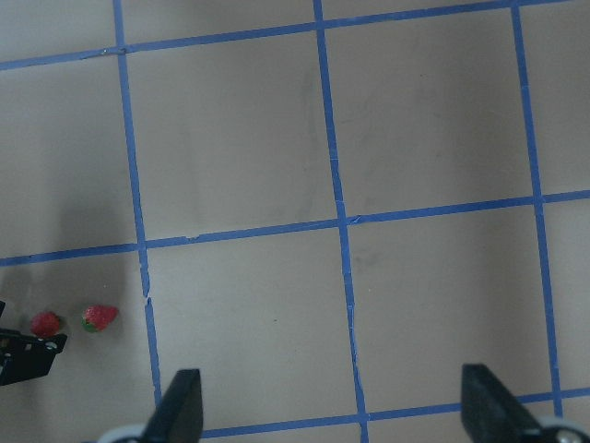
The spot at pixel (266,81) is 0 centimetres above the table.
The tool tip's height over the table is 35 centimetres.
